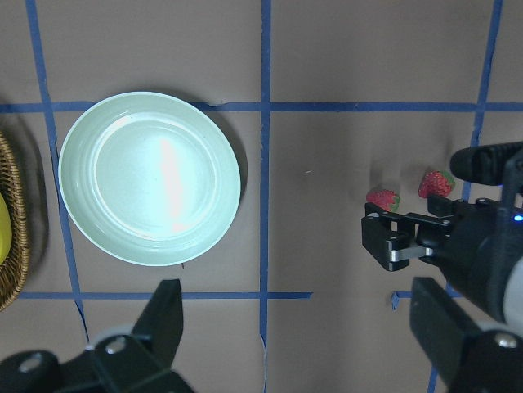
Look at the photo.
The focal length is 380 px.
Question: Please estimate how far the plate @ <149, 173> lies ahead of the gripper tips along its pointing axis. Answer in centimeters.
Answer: 28.0

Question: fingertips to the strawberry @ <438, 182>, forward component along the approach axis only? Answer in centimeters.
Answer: 27.1

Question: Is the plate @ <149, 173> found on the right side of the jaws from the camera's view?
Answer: No.

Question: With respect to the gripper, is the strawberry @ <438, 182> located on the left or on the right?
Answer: right

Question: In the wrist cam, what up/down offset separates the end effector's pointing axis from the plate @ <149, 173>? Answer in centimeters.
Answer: up 0.5

